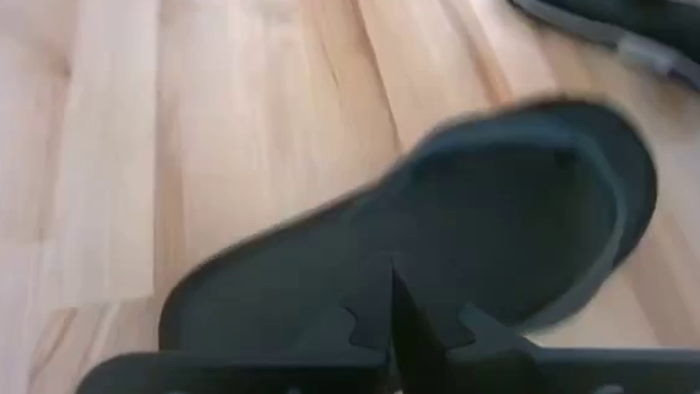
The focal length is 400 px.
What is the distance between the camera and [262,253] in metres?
0.190

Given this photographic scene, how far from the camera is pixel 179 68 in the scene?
243mm

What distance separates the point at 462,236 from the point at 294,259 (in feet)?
0.283

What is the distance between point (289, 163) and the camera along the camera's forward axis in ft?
0.733

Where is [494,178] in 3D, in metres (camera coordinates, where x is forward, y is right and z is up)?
(0.220, 0.080, 0.010)

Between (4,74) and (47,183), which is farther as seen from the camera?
(4,74)

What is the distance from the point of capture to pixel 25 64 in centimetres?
22.9

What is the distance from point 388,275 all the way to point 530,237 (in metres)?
0.148

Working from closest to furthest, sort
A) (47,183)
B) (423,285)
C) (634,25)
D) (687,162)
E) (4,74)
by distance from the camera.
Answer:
(423,285)
(47,183)
(4,74)
(687,162)
(634,25)

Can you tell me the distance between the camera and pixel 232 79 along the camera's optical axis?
9.65 inches

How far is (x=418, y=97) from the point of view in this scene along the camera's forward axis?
0.855 ft

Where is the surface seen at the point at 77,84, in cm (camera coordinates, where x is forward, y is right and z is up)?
(22.8, -15.6, 6.5)

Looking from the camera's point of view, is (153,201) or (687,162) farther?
(687,162)

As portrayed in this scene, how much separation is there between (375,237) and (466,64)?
6.20 inches

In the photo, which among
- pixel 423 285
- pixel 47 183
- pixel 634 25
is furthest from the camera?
pixel 634 25

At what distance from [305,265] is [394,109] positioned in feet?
0.389

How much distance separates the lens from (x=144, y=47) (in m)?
0.247

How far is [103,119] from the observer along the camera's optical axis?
0.723ft

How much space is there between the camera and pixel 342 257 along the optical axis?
19.3 centimetres

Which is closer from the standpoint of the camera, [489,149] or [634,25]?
[489,149]

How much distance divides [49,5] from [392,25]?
0.737 ft

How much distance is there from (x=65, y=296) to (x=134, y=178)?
63 mm

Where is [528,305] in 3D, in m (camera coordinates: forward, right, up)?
(0.196, 0.089, -0.053)
